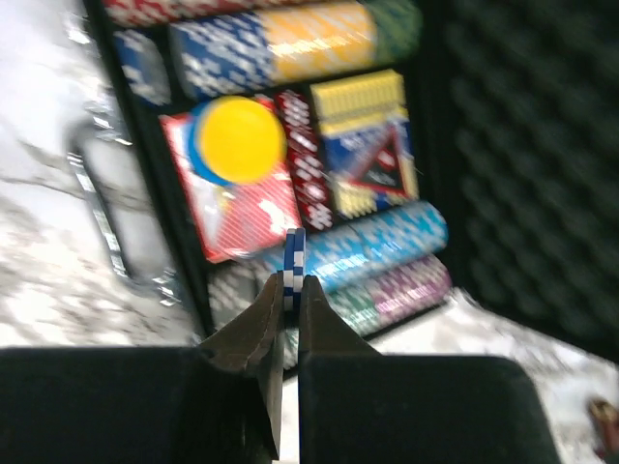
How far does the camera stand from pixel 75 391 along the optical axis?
32mm

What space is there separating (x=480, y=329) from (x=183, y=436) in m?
0.409

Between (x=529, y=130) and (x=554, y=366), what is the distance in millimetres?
350

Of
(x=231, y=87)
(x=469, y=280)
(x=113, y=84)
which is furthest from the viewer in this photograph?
(x=469, y=280)

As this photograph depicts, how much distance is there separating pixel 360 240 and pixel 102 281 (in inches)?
6.90

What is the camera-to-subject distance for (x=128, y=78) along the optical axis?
19.7 centimetres

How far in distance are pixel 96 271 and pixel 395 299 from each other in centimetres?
20.7

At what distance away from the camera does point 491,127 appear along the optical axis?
254mm

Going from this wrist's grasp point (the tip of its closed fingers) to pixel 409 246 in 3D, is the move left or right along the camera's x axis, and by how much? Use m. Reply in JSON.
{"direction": "right", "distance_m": 0.078}

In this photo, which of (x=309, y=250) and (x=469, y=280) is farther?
(x=469, y=280)

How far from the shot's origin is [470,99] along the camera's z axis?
10.21 inches

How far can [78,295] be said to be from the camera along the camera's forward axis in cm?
24.5

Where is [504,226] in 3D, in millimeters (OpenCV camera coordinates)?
(138, -7, 271)

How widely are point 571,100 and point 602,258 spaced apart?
3.64 inches

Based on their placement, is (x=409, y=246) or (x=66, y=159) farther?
(x=409, y=246)

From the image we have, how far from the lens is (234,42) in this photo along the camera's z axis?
0.206 meters

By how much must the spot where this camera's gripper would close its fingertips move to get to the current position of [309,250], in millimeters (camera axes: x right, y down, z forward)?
(4, -9, 108)

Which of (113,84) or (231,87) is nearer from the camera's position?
(113,84)

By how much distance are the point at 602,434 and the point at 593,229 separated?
455 millimetres

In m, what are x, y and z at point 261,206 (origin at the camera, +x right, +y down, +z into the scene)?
(-0.033, -0.020, 0.245)

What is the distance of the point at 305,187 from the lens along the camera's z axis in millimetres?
258

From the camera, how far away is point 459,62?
0.257 meters

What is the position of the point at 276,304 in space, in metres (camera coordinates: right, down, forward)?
(-0.010, 0.020, 0.108)

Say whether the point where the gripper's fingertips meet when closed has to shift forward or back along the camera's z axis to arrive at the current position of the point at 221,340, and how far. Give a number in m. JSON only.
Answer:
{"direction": "back", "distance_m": 0.066}

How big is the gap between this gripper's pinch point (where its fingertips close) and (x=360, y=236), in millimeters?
126

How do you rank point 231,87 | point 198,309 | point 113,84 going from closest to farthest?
point 113,84 → point 231,87 → point 198,309

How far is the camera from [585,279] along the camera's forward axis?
23.0 cm
